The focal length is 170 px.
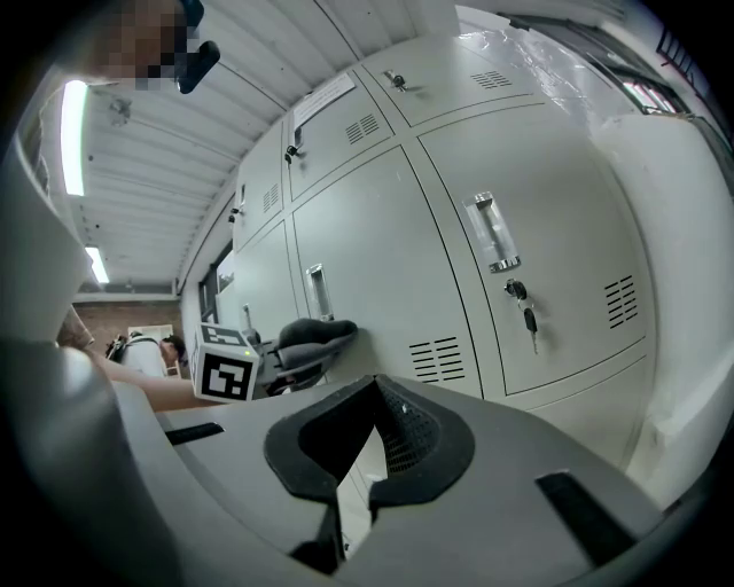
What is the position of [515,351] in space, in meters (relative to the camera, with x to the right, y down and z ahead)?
(0.181, 0.077, 0.175)

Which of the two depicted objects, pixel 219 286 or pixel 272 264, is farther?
pixel 219 286

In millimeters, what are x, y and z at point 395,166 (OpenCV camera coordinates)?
(38, -203, 248)

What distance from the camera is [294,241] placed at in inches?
13.46

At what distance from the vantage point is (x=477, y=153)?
192mm

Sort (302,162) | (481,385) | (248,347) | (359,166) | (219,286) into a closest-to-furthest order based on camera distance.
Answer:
1. (248,347)
2. (481,385)
3. (359,166)
4. (302,162)
5. (219,286)

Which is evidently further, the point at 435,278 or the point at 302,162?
the point at 302,162

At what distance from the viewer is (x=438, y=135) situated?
0.707 ft

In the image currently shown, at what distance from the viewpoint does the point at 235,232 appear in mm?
488

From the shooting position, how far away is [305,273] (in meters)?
0.32

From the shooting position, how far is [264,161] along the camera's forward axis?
43.8 cm

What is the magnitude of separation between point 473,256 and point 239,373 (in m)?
0.30

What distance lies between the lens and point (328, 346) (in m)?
0.23

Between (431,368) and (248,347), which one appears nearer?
(248,347)

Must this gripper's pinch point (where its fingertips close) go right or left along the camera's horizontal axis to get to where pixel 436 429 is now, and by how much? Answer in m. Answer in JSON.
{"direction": "right", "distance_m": 0.032}

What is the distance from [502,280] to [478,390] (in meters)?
0.15

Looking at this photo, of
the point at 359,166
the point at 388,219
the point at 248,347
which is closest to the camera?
the point at 248,347

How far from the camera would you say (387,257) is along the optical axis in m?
0.25

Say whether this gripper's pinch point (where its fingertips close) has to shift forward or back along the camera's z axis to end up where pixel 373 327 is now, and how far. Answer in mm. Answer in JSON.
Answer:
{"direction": "forward", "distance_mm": 154}

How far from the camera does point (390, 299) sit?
249 millimetres

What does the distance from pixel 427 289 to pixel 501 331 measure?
111mm

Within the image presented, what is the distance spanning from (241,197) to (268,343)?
0.57m

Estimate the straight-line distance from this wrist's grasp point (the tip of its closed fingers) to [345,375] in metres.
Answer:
0.20

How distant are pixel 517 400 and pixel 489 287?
6.35 inches

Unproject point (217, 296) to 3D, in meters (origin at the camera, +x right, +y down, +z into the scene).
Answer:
(-2.583, 0.099, 2.335)

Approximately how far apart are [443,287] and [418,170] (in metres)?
0.18

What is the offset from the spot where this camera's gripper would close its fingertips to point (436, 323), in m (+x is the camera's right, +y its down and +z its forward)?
(0.093, -0.008, 0.114)
